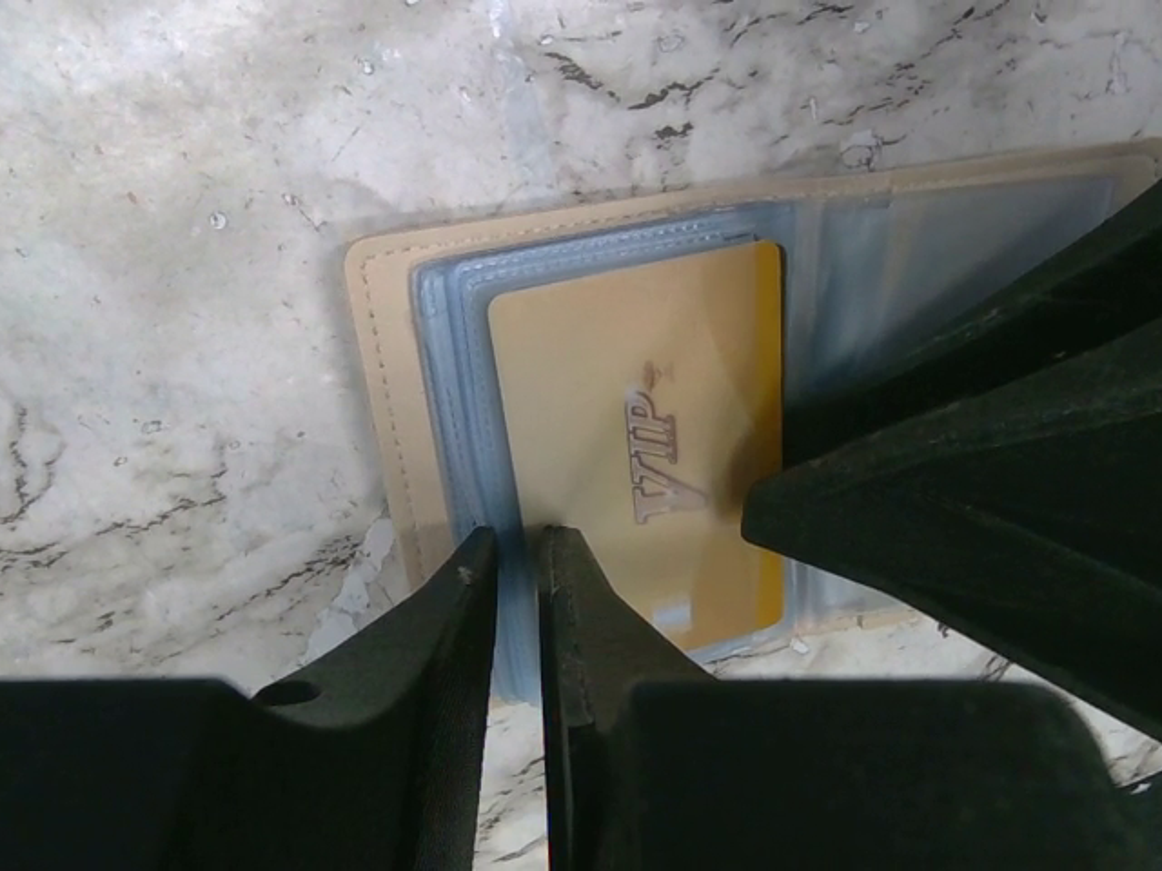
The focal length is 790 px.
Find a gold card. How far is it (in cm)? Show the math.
Pixel: (634, 349)
Edges: (517, 480), (780, 437)
Apparent size = √((780 − 517)² + (480 − 437)²) = 266 px
Real size ≈ 5.3 cm
Depth = focal length × real size / apparent size = 790 × 5.3 / 266 = 15.7 cm
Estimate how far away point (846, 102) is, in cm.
14.7
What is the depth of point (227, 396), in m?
0.14
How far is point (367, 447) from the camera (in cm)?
14.9
